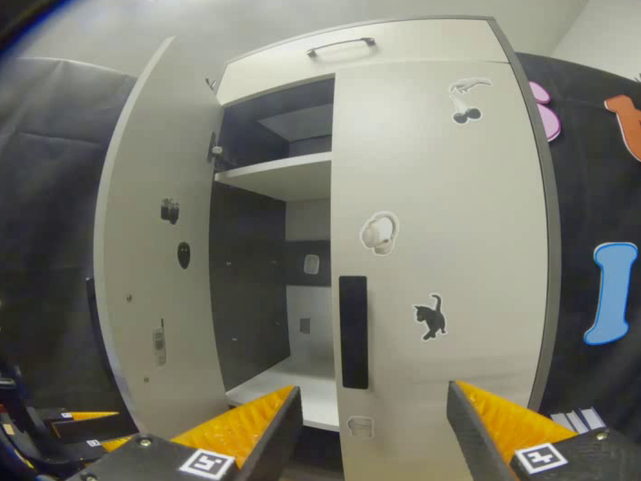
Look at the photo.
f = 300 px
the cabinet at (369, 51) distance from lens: 15 in
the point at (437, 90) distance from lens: 13 in
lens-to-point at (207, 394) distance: 17 in
